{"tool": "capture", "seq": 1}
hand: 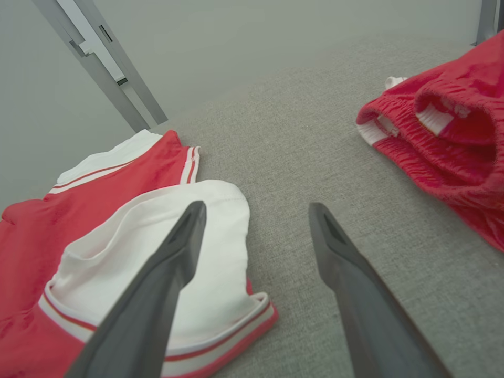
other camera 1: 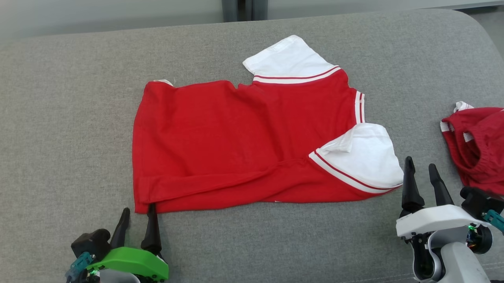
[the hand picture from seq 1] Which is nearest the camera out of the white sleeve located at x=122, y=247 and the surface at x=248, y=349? surface at x=248, y=349
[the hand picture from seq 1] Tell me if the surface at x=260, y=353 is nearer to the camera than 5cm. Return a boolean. false
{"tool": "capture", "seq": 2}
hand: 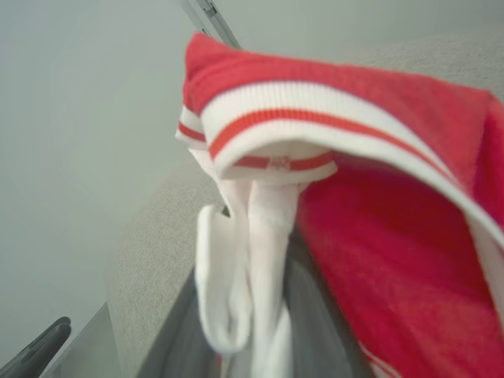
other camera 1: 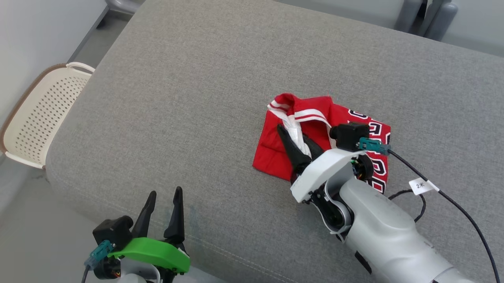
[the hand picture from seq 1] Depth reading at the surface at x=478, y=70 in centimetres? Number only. 14
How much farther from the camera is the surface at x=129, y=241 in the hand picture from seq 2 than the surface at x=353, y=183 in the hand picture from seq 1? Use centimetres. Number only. 24
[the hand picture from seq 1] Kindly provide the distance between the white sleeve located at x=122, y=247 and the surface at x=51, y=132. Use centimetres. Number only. 64
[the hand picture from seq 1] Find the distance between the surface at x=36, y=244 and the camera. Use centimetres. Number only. 22
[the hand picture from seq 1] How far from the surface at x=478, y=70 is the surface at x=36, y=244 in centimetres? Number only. 35
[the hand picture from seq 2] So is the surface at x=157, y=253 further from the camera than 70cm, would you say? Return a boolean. false
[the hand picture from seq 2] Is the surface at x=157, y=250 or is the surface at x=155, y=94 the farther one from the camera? surface at x=155, y=94
